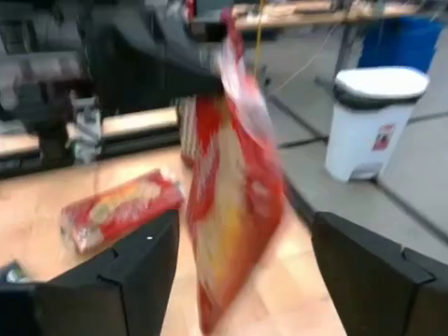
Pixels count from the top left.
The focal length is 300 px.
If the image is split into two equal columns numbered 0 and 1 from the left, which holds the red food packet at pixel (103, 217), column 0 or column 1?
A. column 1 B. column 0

B

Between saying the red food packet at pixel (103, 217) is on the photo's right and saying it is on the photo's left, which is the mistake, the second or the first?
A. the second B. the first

B

